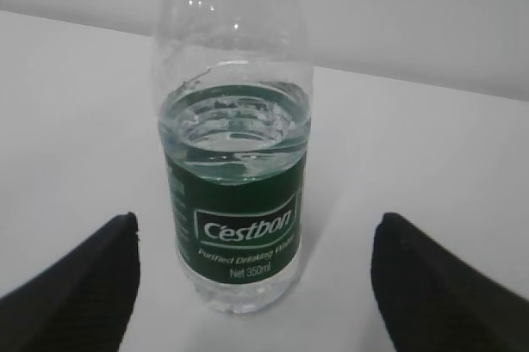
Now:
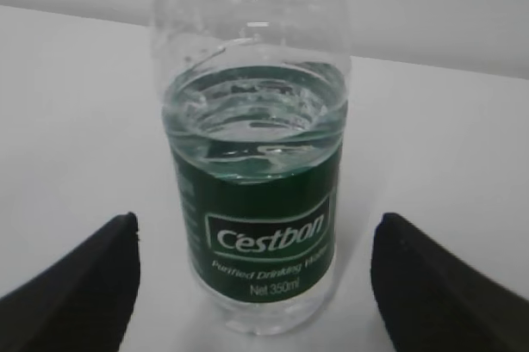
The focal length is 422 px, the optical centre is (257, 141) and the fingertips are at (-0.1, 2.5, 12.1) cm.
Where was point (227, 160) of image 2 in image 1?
[210, 164]
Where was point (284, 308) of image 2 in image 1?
[258, 289]
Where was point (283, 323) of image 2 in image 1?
[257, 302]
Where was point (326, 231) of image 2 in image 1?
[293, 223]
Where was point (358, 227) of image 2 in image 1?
[323, 220]
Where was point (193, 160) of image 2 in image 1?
[183, 164]
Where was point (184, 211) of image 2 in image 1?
[174, 206]
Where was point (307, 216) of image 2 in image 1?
[277, 211]
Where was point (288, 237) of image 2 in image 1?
[262, 228]
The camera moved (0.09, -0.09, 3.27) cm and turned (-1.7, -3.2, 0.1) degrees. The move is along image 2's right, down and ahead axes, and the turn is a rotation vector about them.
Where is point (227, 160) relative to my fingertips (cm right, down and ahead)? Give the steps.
Same point in image 1: (210, 164)
Lens distortion: small
With the camera's turn undone = (210, 164) rotated by (1.7, 3.2, -0.1) degrees = (234, 151)
Shift in y = 151 − 160 = -9 px, too small to triangulate
Depth by eye ≈ 11.7 cm
Right of the camera = (x − centre x) × depth ÷ focal length = (227 − 257) × 11.7 ÷ 422 = -0.8 cm
Down from the camera = (y − centre y) × depth ÷ focal length = (160 − 141) × 11.7 ÷ 422 = 0.5 cm
From the fingertips = (right, down, depth) − fingertips = (-0.8, 0.5, 11.7) − (-0.1, 2.5, 12.1) = (-0.7, -2.0, -0.4) cm
Between the fingers? no
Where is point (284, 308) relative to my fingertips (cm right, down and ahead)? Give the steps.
Same point in image 1: (258, 289)
Lens distortion: small
With the camera's turn undone = (258, 289) rotated by (1.7, 3.2, -0.1) degrees = (282, 275)
Shift in y = 275 − 308 = -33 px
Pixels from centre = 275 − 141 = 134 px
Depth = (focal length × move down − pixels from centre × move ahead) ÷ shift = (422 × (-0.09) − 134 × 3.27) ÷ (-33) = (-37.98 − 438.18) ÷ (-33) = -476.16 ÷ (-33) = 14.4 cm
Right of the camera = (x − centre x) × depth ÷ focal length = (284 − 257) × 14.4 ÷ 422 = 0.9 cm
Down from the camera = (y − centre y) × depth ÷ focal length = (308 − 141) × 14.4 ÷ 422 = 5.7 cm
From the fingertips = (right, down, depth) − fingertips = (0.9, 5.7, 14.4) − (-0.1, 2.5, 12.1) = (1.0, 3.2, 2.3) cm
Between the fingers? no
